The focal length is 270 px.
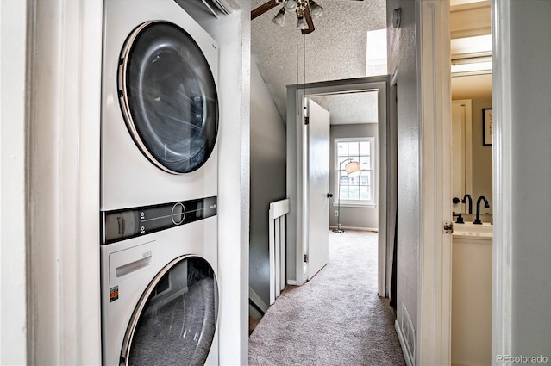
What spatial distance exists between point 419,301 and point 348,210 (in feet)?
15.0

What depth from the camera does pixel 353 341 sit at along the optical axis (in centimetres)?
193

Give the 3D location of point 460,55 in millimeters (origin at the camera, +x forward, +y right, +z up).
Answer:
(1836, 1250, 861)

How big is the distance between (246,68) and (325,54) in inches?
72.6

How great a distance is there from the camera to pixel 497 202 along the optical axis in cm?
52

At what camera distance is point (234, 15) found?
1.27 m

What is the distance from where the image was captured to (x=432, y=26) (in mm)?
1351

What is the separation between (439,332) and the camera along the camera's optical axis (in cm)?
136

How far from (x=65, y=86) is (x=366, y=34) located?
280 cm

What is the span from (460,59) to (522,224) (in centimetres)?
185

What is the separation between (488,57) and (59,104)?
235 cm

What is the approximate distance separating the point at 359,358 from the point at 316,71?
2682 mm

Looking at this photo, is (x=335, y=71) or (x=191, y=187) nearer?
(x=191, y=187)

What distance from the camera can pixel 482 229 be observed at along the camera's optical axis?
66.4 inches

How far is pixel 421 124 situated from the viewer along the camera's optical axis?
1.38 m

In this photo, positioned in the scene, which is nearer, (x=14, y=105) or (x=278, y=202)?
(x=14, y=105)

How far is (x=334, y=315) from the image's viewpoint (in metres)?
2.29

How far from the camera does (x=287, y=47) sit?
2.83 meters

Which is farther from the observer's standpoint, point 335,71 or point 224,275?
point 335,71

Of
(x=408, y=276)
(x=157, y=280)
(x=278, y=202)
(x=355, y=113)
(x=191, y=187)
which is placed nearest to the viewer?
(x=157, y=280)

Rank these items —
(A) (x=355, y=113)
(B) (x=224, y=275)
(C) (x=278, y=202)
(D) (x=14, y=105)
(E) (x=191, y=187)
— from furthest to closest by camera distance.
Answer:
(A) (x=355, y=113) → (C) (x=278, y=202) → (B) (x=224, y=275) → (E) (x=191, y=187) → (D) (x=14, y=105)

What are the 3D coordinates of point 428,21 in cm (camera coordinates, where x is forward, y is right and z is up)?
(136, 76, 80)

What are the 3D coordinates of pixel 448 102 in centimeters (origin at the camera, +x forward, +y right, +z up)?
(135, 86, 40)
